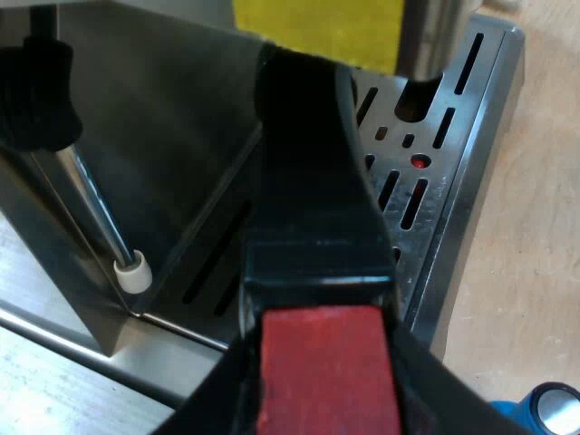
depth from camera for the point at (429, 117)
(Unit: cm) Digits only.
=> 31.9
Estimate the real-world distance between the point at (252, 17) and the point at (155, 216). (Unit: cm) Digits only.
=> 17.4
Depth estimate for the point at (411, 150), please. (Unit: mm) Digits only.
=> 303
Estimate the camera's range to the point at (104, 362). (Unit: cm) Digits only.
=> 23.4
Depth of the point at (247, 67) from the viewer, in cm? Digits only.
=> 28.2
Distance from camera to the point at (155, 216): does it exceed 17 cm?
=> Yes
